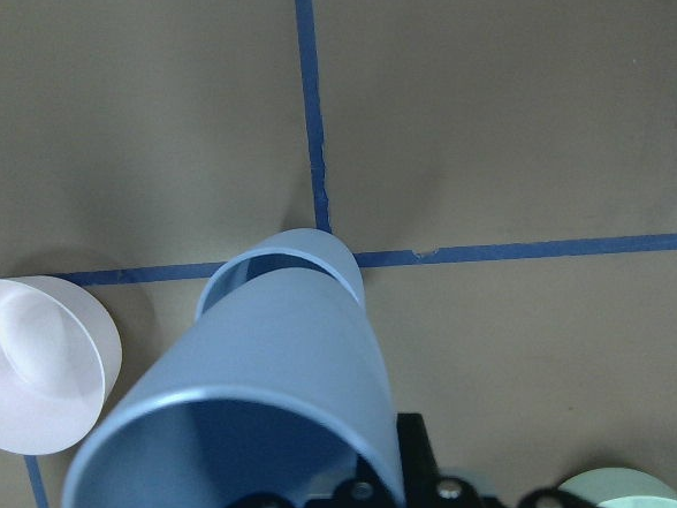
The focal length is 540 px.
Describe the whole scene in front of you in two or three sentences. A plain greyish-beige surface is marked with strips of dark blue tape. A light blue cup looms close in the foreground with another light blue cup just beyond it, near where the tape lines meet. A white cup is at the left, and part of a pale green cup shows at the bottom right.
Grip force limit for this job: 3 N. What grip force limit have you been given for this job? 3 N
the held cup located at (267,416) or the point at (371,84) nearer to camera the held cup located at (267,416)
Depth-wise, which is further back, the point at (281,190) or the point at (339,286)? the point at (281,190)
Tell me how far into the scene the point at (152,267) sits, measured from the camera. 35.6 cm
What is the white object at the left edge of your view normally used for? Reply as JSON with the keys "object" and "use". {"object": "cup", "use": "holding drinks"}
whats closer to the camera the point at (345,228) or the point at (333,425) the point at (333,425)
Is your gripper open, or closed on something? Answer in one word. Closed
